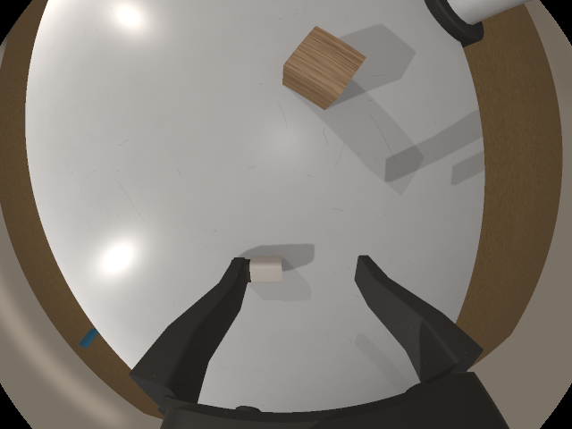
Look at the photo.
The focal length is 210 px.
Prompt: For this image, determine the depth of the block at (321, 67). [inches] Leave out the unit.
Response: 4.0

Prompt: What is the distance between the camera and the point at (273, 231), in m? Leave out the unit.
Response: 0.174

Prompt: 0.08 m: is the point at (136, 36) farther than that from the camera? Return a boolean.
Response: true

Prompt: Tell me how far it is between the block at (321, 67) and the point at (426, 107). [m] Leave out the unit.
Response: 0.118

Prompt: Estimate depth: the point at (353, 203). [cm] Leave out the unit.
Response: 16.9

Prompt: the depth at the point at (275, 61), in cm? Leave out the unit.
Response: 13.3

